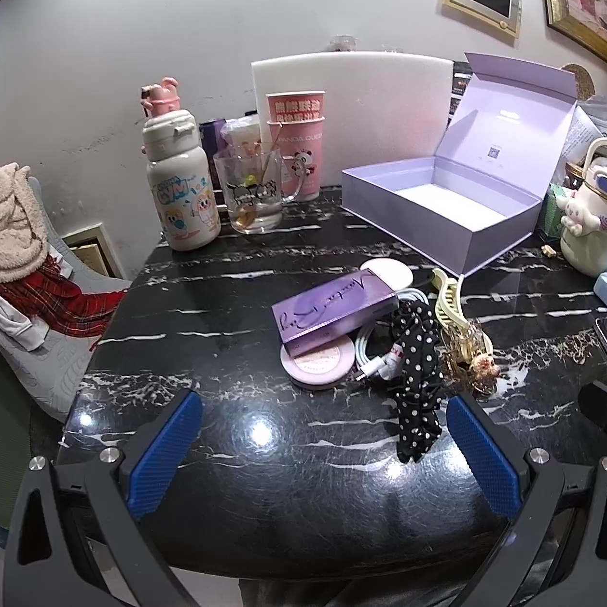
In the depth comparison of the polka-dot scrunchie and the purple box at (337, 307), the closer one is the polka-dot scrunchie.
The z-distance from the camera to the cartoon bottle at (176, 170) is 285 millimetres.
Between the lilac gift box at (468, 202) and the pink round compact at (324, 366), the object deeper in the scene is the lilac gift box.
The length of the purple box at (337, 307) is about 89 millimetres.
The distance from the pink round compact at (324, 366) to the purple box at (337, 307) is 44 millimetres.
